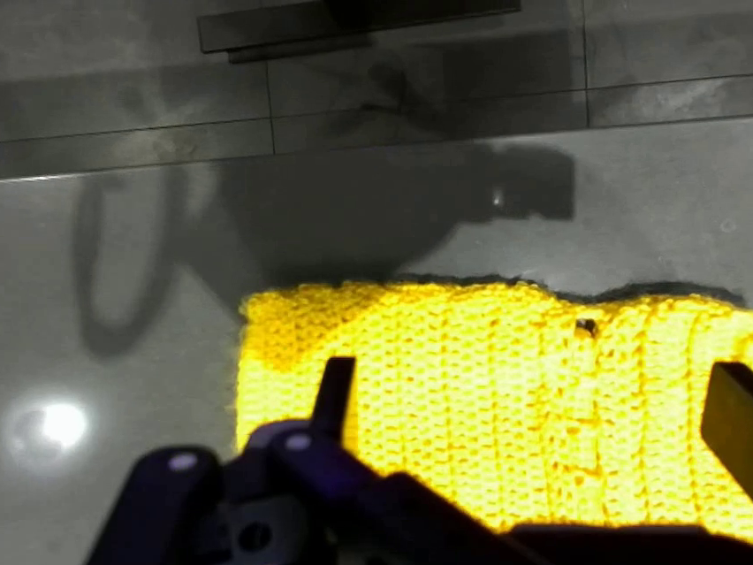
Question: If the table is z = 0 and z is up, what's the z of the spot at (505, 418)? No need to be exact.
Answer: about 2 cm

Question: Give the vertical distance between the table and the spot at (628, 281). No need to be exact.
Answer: about 0 cm

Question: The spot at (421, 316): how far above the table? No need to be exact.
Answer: about 2 cm

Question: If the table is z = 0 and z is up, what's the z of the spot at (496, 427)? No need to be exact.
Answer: about 2 cm

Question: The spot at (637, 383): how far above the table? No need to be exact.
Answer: about 2 cm

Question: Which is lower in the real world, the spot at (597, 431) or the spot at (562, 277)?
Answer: the spot at (562, 277)

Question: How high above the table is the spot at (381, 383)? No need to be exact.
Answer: about 2 cm

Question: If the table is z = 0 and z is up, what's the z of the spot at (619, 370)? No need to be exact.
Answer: about 2 cm

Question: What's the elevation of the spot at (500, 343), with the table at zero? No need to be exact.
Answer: about 2 cm

